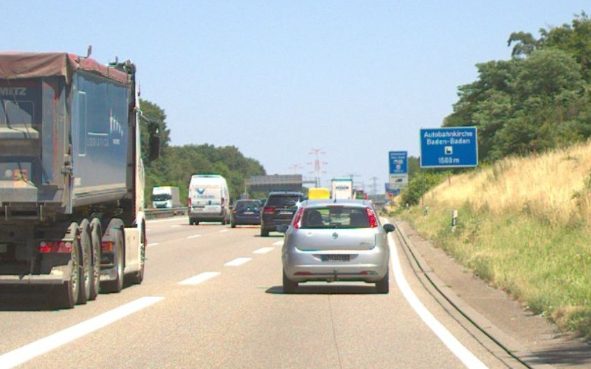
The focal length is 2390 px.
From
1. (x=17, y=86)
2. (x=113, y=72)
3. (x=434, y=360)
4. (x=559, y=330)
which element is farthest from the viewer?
(x=113, y=72)

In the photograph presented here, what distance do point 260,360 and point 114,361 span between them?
1.33 metres

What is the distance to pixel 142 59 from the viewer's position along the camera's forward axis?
39.5m

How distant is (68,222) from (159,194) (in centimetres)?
954

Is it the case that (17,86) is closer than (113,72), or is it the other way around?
(17,86)

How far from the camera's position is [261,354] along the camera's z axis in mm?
22479

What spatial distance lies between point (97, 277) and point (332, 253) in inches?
185

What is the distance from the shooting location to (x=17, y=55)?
29505mm

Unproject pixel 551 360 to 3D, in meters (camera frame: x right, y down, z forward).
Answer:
(2.36, 1.62, 22.02)

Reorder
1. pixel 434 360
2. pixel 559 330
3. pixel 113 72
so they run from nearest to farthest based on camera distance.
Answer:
pixel 434 360, pixel 559 330, pixel 113 72

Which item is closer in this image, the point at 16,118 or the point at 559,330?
the point at 559,330

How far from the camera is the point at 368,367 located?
835 inches

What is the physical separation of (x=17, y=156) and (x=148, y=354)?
306 inches

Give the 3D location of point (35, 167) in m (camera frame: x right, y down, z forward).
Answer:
(-3.21, -0.21, 29.56)

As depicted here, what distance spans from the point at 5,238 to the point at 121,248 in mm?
5465

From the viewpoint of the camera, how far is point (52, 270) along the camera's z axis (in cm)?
3011

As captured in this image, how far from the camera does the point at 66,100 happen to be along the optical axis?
29.2 metres

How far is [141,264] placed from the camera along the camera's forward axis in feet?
123

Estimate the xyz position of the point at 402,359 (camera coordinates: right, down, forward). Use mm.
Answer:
(995, 1623, 22253)

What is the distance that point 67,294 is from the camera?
30415 mm

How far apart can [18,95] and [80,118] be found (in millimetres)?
813

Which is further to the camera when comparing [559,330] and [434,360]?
[559,330]

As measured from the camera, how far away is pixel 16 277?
29.8 meters
